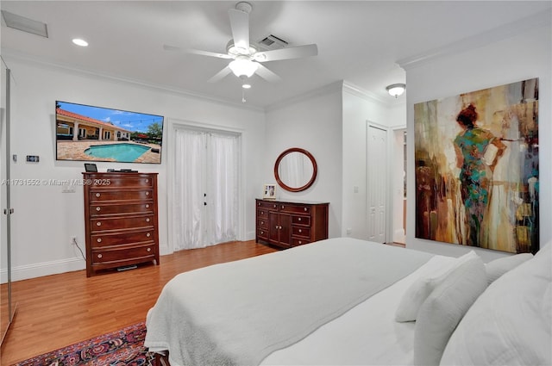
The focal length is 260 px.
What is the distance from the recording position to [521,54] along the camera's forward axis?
255cm

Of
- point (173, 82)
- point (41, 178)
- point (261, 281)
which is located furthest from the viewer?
point (173, 82)

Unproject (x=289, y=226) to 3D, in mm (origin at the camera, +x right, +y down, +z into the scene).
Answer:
(234, 770, 4469)

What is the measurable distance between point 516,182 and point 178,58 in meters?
4.04

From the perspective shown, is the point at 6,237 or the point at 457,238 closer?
the point at 6,237

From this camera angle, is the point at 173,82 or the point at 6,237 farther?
the point at 173,82

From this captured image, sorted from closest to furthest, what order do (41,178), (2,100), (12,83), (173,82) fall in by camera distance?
(2,100) → (12,83) → (41,178) → (173,82)

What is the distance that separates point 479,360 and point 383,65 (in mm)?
3610

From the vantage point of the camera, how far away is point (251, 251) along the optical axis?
4609 mm

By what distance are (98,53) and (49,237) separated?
8.20 feet

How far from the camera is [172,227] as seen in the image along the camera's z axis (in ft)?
14.7

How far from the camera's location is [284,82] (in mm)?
4098

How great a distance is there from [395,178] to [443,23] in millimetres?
3222

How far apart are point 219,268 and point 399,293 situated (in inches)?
45.5

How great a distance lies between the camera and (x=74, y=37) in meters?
2.82

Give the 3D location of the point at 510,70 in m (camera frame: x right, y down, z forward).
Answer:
(2.39, -1.16, 2.61)

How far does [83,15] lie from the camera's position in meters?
2.42

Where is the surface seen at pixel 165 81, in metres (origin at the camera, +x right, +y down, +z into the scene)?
(-1.78, -1.63, 4.10)

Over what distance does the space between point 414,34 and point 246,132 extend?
342 centimetres

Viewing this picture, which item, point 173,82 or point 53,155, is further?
point 173,82

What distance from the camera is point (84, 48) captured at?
3066 mm

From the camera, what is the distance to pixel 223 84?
13.9 ft

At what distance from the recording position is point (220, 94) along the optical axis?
4707 mm
